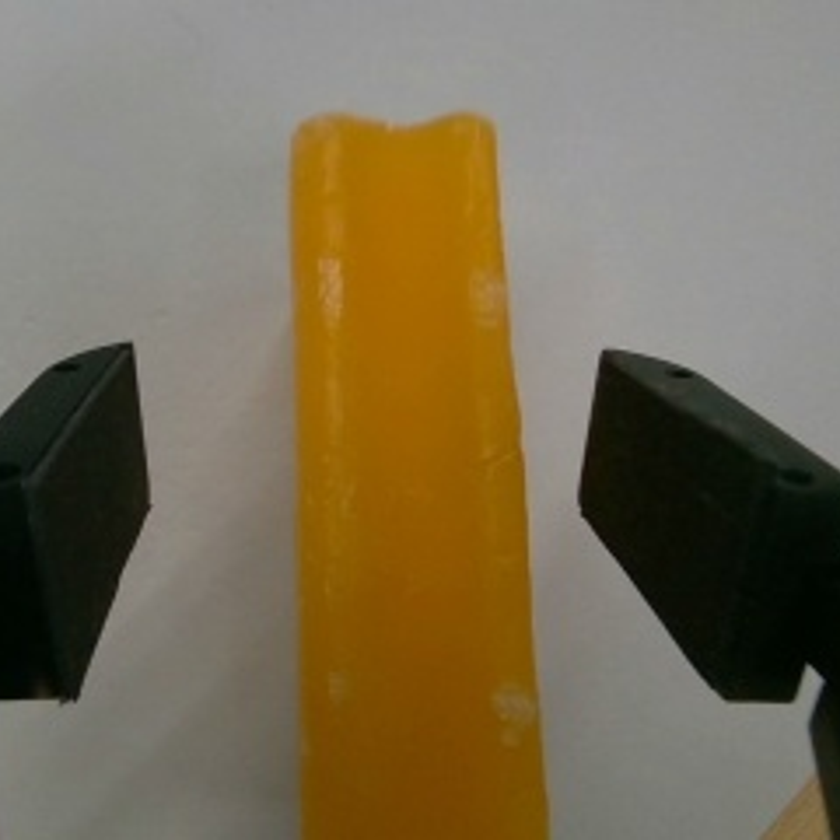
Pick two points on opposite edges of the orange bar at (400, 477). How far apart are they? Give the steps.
Real size ≈ 2.9 cm
Endpoints: (300, 480), (524, 475)
Size in the image = √((524 − 300)² + (480 − 475)²) = 224 px
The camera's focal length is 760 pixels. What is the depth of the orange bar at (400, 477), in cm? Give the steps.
Depth = focal length × real size / size in the image = 760 × 2.9 / 224 = 9.8 cm
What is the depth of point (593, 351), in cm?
16.8
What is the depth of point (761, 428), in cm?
8.0
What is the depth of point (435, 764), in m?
0.089
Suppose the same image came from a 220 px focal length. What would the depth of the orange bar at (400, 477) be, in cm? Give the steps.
Depth = focal length × real size / size in the image = 220 × 2.9 / 224 = 2.8 cm
